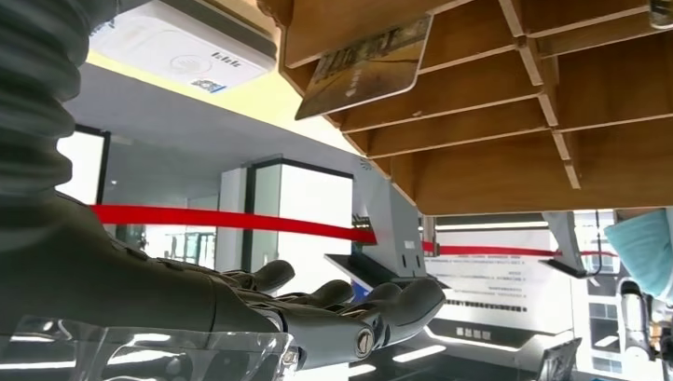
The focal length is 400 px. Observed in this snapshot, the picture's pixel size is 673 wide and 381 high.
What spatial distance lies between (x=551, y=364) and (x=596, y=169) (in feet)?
14.85

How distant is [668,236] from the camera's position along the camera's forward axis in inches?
29.13

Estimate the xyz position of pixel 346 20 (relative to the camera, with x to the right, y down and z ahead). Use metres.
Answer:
(0.004, -0.072, 0.168)

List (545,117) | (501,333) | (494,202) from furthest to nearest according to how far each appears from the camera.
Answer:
(501,333) → (494,202) → (545,117)

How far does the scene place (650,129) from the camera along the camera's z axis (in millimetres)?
193

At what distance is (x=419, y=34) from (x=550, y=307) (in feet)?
20.41

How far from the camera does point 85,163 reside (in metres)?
2.93

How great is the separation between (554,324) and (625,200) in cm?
615.0

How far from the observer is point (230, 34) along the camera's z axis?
0.28 m

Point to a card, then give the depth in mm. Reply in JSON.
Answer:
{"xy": [367, 66], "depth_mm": 150}

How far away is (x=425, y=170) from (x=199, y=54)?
177 millimetres

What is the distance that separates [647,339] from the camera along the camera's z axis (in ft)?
5.31

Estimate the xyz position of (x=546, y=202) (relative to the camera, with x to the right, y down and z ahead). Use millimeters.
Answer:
(114, 7, 215)

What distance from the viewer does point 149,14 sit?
239 mm

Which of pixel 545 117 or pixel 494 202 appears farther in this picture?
pixel 494 202

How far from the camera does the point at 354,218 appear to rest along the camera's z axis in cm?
372.8

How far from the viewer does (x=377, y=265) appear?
1504 mm

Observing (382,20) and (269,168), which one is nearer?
(382,20)
